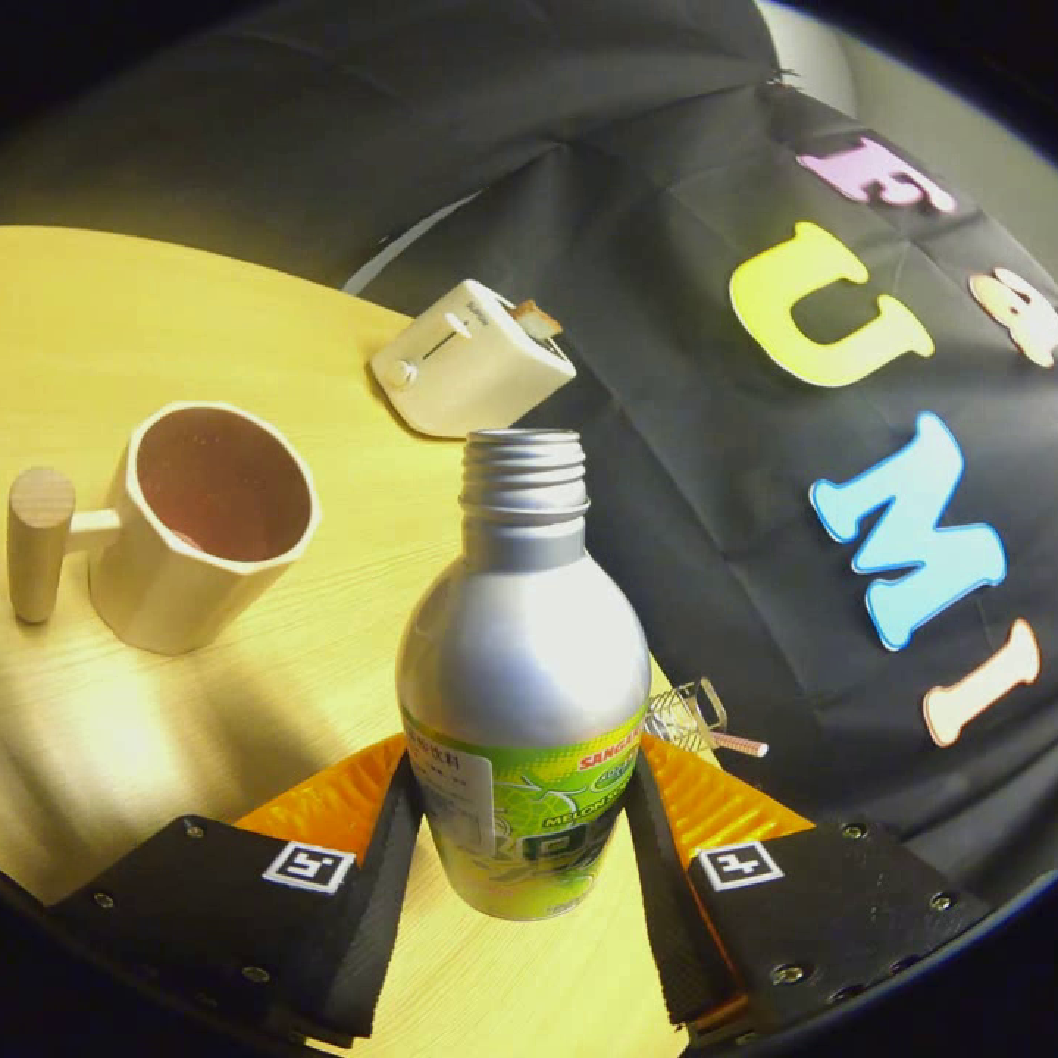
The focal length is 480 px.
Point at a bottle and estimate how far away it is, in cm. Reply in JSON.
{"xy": [522, 666], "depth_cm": 9.1}
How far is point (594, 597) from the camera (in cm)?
10.3
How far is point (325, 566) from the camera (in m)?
0.33
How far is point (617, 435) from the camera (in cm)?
74.7
